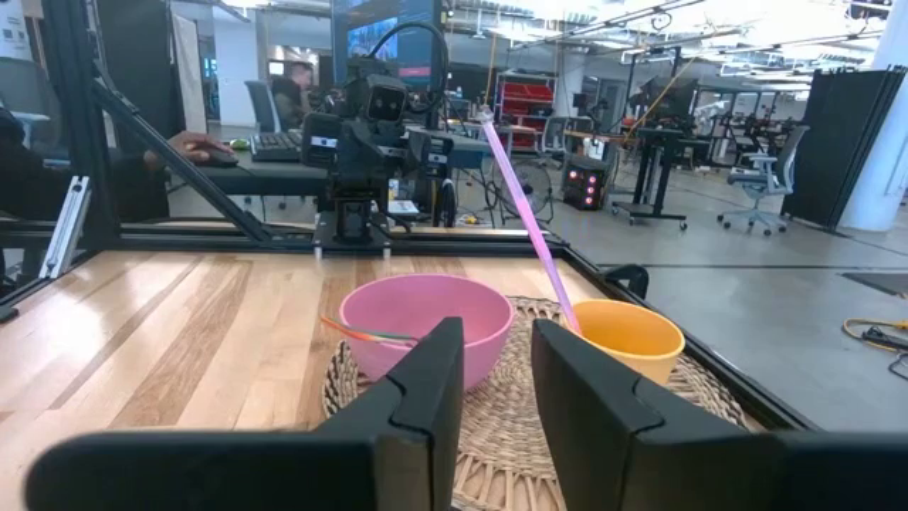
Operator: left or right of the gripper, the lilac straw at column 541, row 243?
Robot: right
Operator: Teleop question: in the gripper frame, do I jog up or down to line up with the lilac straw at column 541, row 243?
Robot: down
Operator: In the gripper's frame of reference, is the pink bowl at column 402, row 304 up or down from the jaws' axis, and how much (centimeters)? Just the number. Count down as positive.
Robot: 15.2
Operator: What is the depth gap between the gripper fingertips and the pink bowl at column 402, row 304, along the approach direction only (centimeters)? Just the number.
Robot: 32.0
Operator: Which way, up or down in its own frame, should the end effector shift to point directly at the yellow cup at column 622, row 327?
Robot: down
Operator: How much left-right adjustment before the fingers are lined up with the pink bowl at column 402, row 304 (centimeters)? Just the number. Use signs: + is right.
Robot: -6.5
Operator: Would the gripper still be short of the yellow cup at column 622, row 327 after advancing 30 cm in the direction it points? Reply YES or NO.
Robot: NO
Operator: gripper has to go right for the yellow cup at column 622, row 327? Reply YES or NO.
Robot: YES
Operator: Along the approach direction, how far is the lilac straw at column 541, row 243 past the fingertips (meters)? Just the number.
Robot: 0.178
